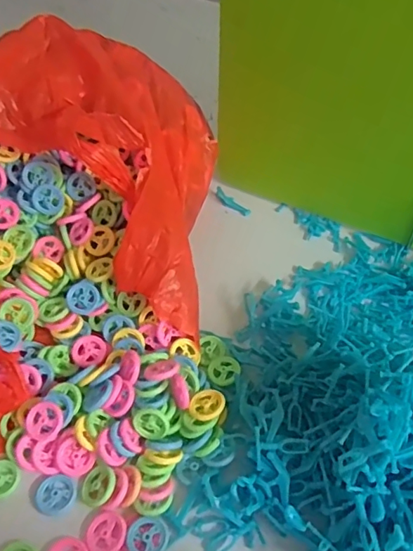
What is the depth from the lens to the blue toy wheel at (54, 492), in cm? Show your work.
Edges: (34, 495), (76, 495)
Physical size across the line of sight ≈ 3.2 cm
Apparent size = 76 − 34 = 42 px
Focal length ≈ 510 px
Depth = focal length × physical size / apparent size = 510 × 3.2 / 42 = 38.9 cm
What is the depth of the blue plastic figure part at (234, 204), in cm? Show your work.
Edges: (215, 188), (249, 214)
Physical size across the line of sight ≈ 5.0 cm
Apparent size = √((249 − 215)² + (214 − 188)²) = 43 px
Depth = focal length × physical size / apparent size = 510 × 5.0 / 43 = 59.3 cm
